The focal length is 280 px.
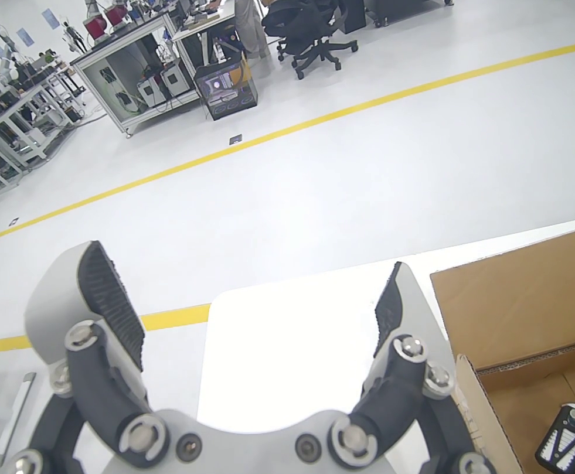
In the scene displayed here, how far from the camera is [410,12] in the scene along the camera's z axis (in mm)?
3153

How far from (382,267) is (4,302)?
2797 millimetres

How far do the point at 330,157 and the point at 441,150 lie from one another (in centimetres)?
62.6

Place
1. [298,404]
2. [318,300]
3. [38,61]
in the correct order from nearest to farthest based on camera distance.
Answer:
[298,404], [318,300], [38,61]

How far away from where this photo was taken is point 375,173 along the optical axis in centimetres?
171.3

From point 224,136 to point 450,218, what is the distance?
191.7 cm

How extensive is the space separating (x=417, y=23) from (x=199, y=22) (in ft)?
7.071

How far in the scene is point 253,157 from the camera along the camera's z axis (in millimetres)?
2159

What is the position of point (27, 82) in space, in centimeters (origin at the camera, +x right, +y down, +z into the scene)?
(-413.8, -251.6, 387.1)

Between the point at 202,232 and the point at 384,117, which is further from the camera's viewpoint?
the point at 384,117

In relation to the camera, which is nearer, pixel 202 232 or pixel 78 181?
pixel 202 232

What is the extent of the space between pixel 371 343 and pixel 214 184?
1.793 meters

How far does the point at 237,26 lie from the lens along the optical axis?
3.090m

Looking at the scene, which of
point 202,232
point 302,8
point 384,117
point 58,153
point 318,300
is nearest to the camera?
point 318,300

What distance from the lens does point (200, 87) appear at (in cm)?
257.7

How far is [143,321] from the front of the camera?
4.709ft

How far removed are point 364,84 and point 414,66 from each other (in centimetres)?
41.3

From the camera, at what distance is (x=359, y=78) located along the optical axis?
8.169ft

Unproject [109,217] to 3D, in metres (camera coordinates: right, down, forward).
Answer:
(-1.504, -0.175, 2.199)

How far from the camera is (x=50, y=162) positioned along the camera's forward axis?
3551 mm

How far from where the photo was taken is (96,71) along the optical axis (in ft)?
8.996

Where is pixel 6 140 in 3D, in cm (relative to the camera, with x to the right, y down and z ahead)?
(-412.9, -146.2, 352.4)

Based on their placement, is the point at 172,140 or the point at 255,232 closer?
the point at 255,232
